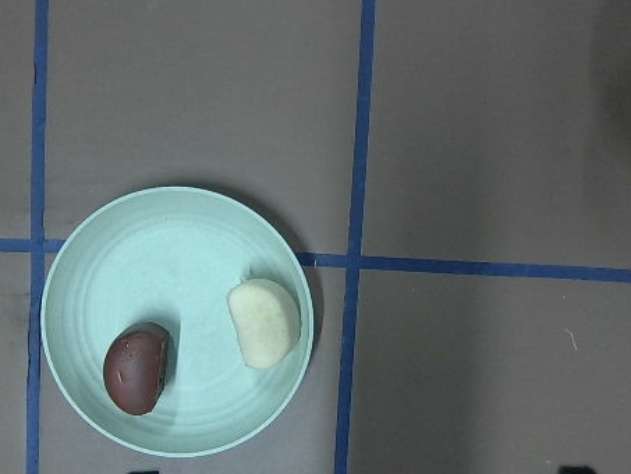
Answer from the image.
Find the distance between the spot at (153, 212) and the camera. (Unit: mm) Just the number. 481
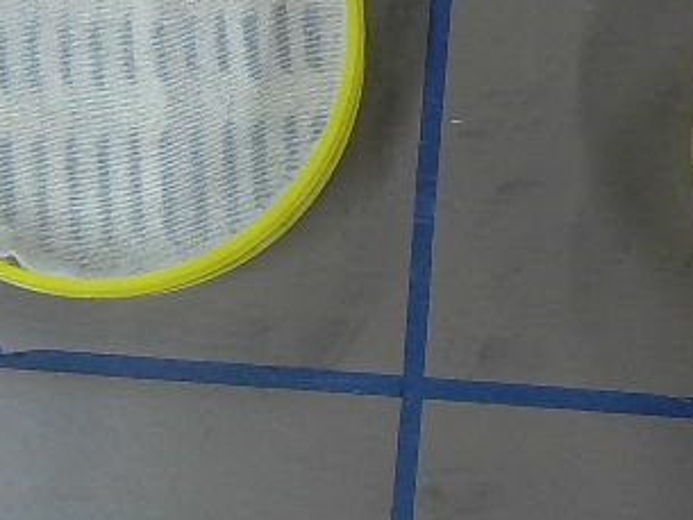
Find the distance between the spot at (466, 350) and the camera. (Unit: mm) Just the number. 490
